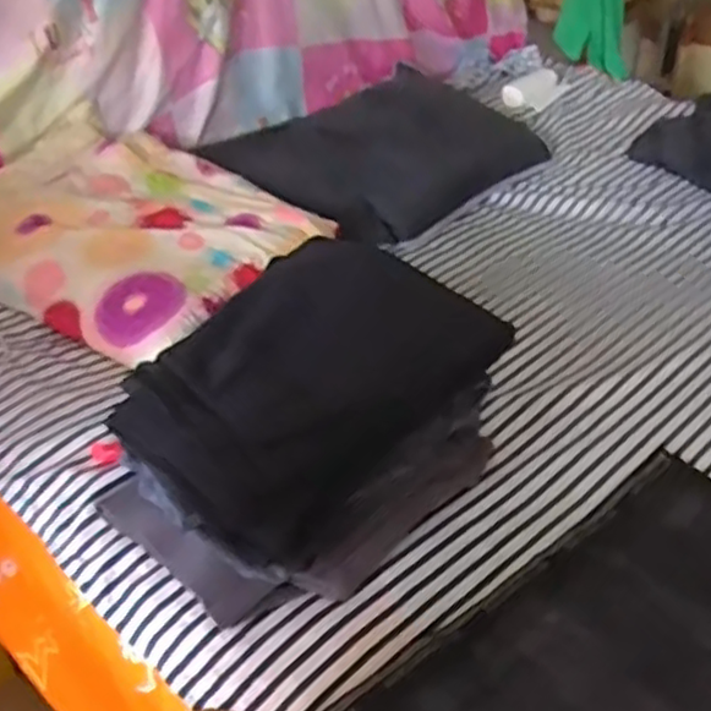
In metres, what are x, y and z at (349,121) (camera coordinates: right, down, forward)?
(-0.009, -0.404, 1.378)

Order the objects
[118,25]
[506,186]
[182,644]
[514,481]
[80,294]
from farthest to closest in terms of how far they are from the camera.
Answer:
[506,186]
[118,25]
[80,294]
[514,481]
[182,644]

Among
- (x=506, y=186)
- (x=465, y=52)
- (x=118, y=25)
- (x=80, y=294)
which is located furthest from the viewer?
(x=465, y=52)

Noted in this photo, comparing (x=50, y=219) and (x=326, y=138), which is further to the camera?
(x=326, y=138)

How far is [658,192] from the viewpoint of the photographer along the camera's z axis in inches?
53.85

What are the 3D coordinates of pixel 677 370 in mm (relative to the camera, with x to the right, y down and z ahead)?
(421, 19, 1015)

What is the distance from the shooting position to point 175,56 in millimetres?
1350

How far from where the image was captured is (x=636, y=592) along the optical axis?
2.274 feet

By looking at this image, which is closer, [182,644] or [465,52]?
[182,644]

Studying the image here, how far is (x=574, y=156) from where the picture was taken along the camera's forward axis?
4.853 ft

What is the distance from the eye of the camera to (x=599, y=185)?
1395 mm

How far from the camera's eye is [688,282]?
119.2cm

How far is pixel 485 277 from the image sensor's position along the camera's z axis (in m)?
1.212

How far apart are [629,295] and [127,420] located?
2.539 ft

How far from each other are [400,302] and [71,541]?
0.400 m

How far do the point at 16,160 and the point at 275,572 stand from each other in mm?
833

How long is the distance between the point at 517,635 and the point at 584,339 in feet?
1.736

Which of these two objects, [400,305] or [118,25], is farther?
[118,25]

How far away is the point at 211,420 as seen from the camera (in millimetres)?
726

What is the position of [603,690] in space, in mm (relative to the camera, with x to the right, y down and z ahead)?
(200, 270, 626)

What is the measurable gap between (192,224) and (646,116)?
0.999 meters

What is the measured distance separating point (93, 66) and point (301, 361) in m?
0.767

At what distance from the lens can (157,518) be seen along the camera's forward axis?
30.91 inches
